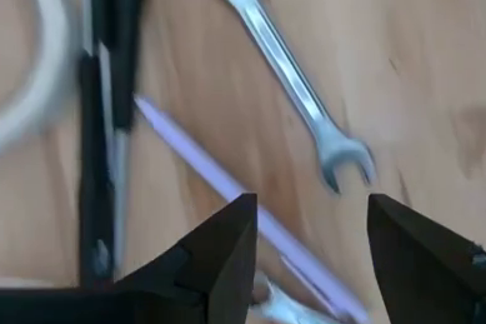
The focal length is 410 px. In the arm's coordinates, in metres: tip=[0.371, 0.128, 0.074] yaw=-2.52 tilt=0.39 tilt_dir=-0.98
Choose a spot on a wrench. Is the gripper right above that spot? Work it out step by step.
Wrench: at (286, 59)
Where the gripper would land: (296, 181)
Offset right in the picture: about -0.005 m
Offset up in the picture: about 0.055 m
Picture right, in the arm's axes = (cos(yaw), sin(yaw)) = (cos(-2.52), sin(-2.52)) = (-0.813, -0.582)
Picture up, in the arm's axes = (-sin(yaw), cos(yaw)) = (0.582, -0.813)
Move = offset right * picture right + offset up * picture up = -0.005 * (-0.813, -0.582) + 0.055 * (0.582, -0.813) = (0.036, -0.042) m
Target = tip + move = (0.371, 0.128) + (0.036, -0.042) = (0.407, 0.086) m
Length of the move = sqrt(0.036^2 + (-0.042)^2) = 0.055 m
Lined up (within 0.02 m)? 0.055 >= 0.02, so no
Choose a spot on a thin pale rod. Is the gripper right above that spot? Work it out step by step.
Thin pale rod: at (211, 180)
Where the gripper would land: (296, 181)
Offset right in the picture: about -0.037 m
Offset up in the picture: about 0.001 m
Picture right, in the arm's axes = (cos(yaw), sin(yaw)) = (cos(-2.52), sin(-2.52)) = (-0.813, -0.582)
Picture up, in the arm's axes = (-sin(yaw), cos(yaw)) = (0.582, -0.813)
Move = offset right * picture right + offset up * picture up = -0.037 * (-0.813, -0.582) + 0.001 * (0.582, -0.813) = (0.031, 0.021) m
Target = tip + move = (0.371, 0.128) + (0.031, 0.021) = (0.402, 0.149) m
Length of the move = sqrt(0.031^2 + 0.021^2) = 0.037 m
Lined up (within 0.02 m)? 0.037 >= 0.02, so no
